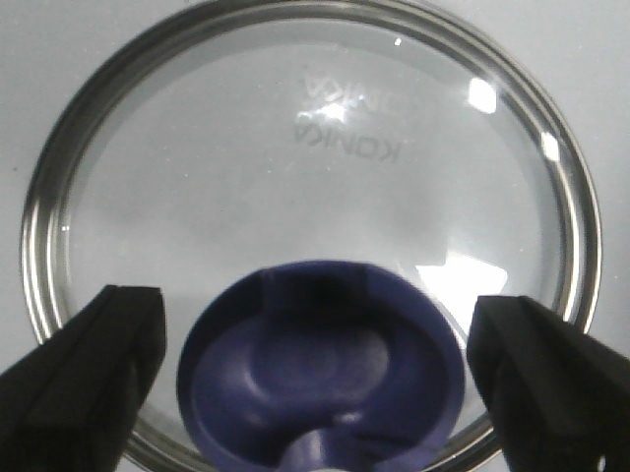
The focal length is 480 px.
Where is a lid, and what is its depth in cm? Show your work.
Pixel: (266, 133)
Opposite edges: (29, 303), (553, 105)
Apparent size = √((553 - 29)² + (303 - 105)²) = 560 px
Real size ≈ 17.4 cm
Depth = focal length · real size / apparent size = 480 · 17.4 / 560 = 14.9 cm
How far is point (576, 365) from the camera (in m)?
0.08
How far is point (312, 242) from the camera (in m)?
0.16
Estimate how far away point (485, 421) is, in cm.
17.1
